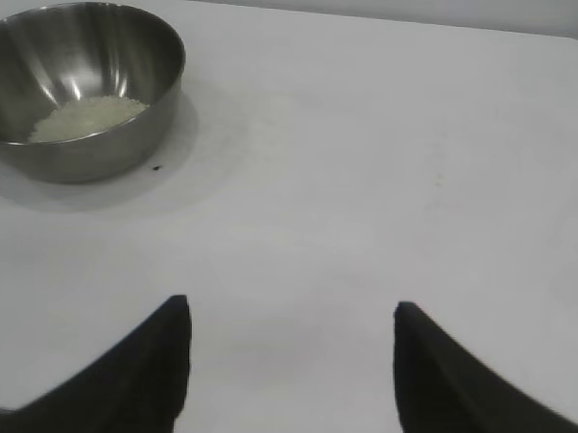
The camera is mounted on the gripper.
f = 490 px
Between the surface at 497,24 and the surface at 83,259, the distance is 50.5 centimetres.
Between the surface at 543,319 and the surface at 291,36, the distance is 38.5 centimetres.
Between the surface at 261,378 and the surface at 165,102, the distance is 21.6 centimetres.
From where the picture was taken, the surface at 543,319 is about 34.5 centimetres away.
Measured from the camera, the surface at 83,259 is 37.4 centimetres away.
